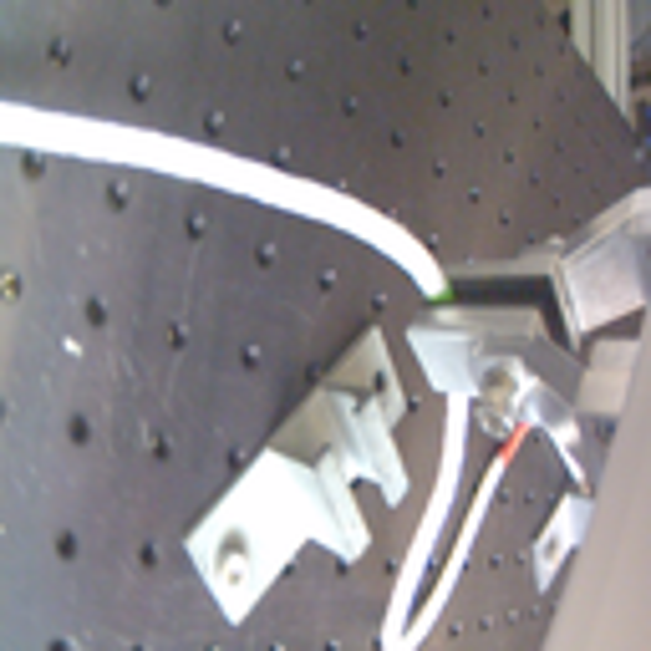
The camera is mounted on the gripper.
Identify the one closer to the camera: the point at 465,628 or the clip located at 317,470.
It looks like the clip located at 317,470 is nearer.
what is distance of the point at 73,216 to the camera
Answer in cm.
I'd say 13.1 centimeters.
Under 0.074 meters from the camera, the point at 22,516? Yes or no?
No
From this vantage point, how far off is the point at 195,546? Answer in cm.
That's 15.0 centimeters.
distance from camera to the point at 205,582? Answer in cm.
Looks like 15.4 centimeters.
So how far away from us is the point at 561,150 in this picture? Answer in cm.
About 28.2 centimeters from the camera.
